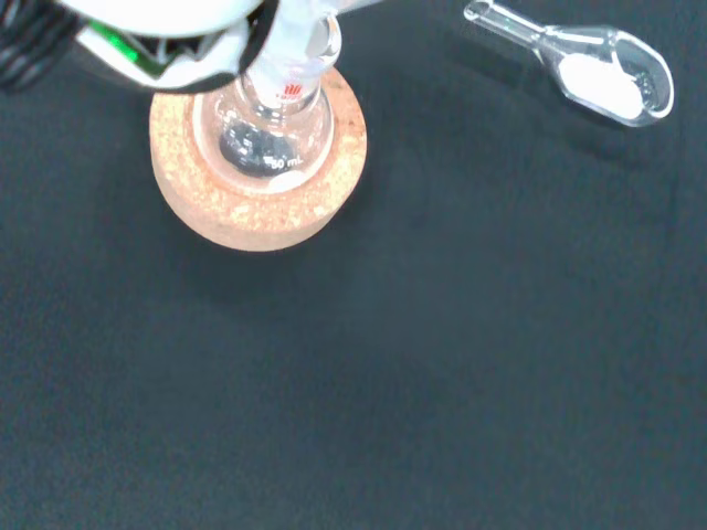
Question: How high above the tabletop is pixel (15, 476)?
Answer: Approximately 0 millimetres

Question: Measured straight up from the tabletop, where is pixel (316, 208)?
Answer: Approximately 28 millimetres

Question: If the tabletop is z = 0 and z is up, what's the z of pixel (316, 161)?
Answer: Approximately 32 millimetres

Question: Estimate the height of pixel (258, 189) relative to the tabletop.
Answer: Approximately 30 millimetres

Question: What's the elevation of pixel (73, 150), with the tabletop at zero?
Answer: Approximately 0 millimetres

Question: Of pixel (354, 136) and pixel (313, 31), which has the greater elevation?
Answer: Pixel (313, 31)

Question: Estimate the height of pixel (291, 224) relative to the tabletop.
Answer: Approximately 27 millimetres

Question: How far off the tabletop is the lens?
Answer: Approximately 255 millimetres

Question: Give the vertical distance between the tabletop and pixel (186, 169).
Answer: Approximately 28 millimetres

